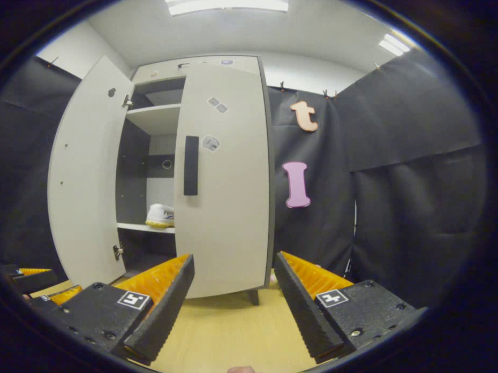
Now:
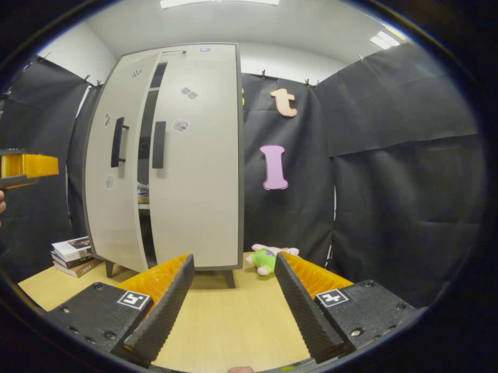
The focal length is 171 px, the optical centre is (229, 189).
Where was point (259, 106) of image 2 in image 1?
[280, 120]
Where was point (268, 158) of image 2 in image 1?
[290, 175]
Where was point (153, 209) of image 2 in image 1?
[179, 232]
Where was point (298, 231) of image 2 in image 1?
[319, 248]
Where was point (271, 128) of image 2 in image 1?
[293, 143]
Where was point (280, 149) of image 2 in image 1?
[303, 165]
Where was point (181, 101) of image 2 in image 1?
[207, 117]
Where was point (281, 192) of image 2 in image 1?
[303, 210]
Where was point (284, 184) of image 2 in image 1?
[306, 201]
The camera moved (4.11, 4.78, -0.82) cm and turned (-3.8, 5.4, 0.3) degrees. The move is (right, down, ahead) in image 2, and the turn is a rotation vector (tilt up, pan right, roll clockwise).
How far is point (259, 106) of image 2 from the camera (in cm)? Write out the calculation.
Match in image 1: (280, 120)
Lens distortion: too large to triangulate
Depth by eye ≈ 103.3 cm
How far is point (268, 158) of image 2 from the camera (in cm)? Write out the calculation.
Match in image 1: (290, 175)
Lens distortion: too large to triangulate
Depth by eye ≈ 100.2 cm
